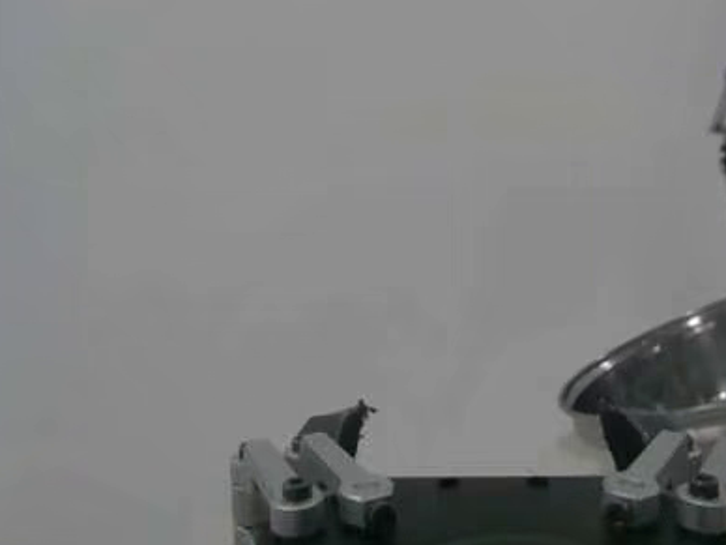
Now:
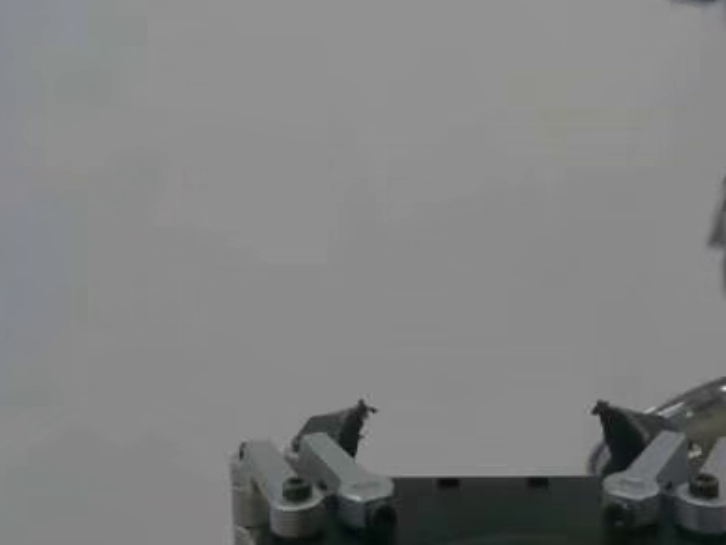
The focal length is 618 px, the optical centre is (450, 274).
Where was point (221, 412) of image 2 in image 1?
[201, 366]
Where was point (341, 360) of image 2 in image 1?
[318, 311]
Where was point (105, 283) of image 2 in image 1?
[76, 242]
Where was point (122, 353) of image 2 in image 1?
[97, 311]
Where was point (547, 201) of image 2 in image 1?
[518, 147]
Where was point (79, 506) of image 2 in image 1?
[64, 463]
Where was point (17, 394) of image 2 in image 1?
out of view
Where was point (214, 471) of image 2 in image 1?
[197, 423]
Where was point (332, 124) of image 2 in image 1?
[299, 73]
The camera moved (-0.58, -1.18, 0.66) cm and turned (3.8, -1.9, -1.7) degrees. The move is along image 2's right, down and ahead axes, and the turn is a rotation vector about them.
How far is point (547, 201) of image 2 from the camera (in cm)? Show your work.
Match in image 1: (518, 147)
Lens distortion: small
Corrected for the turn = (518, 147) rotated by (-3.8, 1.9, 1.7) degrees = (541, 191)
Shift in y = 191 - 201 = -10 px
Pixels from centre = 191 - 274 = -83 px
Depth = (focal length × move down - pixels from centre × move ahead) / shift = (618 × (-1.18) - (-83) × 0.66) / (-10) = (-729.24 - (-54.78)) / (-10) = -674.46 / (-10) = 67.4 cm
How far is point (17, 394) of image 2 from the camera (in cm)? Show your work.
Match in image 1: out of view, so can't triangulate
Depth ≈ 65.5 cm
